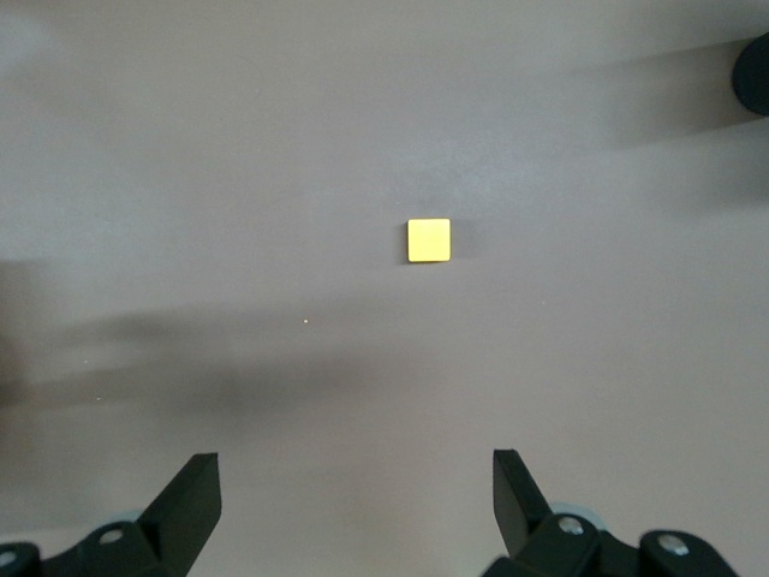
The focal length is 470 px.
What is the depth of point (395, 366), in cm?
62.2
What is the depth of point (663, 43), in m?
0.554
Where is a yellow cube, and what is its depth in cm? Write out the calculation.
Pixel: (428, 233)
Endpoints: (428, 219), (428, 261)
Size in the image = 261 - 219 = 42 px
Physical size ≈ 5.0 cm
Distance from the camera = focal length * physical size / size in the image = 470 * 5.0 / 42 = 56.0 cm
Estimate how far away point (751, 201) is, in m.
0.575
